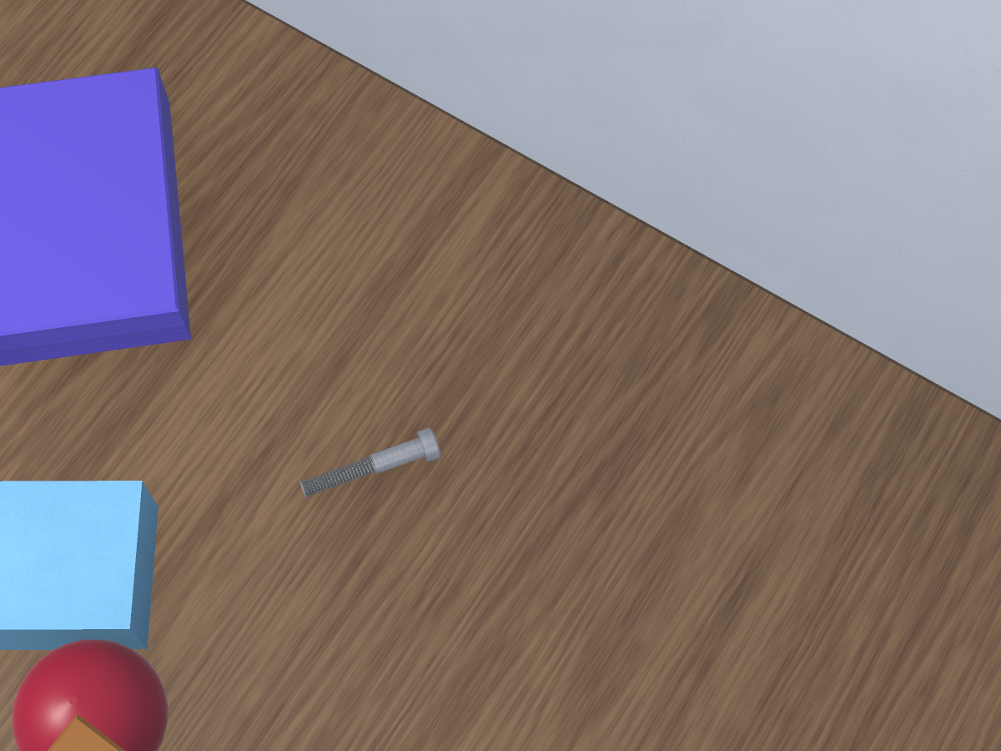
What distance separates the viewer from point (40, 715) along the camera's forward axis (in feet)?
1.347

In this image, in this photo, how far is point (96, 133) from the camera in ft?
1.620

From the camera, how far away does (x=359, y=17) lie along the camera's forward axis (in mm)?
1026

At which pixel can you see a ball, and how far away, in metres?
(93, 694), 0.411 metres

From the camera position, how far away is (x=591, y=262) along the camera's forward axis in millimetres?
502

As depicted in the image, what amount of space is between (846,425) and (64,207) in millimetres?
241

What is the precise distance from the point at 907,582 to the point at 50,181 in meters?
0.278

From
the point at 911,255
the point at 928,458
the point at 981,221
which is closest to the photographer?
the point at 928,458

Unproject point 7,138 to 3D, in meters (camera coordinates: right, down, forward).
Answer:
(-0.149, -0.072, 0.493)

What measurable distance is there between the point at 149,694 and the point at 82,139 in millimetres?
174

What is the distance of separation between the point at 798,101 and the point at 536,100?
203 mm

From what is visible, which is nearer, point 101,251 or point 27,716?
point 27,716

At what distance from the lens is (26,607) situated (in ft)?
1.429

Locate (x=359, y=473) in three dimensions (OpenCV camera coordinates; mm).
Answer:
(-41, 28, 470)

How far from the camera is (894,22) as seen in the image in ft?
2.428

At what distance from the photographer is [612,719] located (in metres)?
0.448

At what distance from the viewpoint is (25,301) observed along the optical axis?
47.2 cm

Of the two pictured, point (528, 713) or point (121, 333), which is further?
point (121, 333)
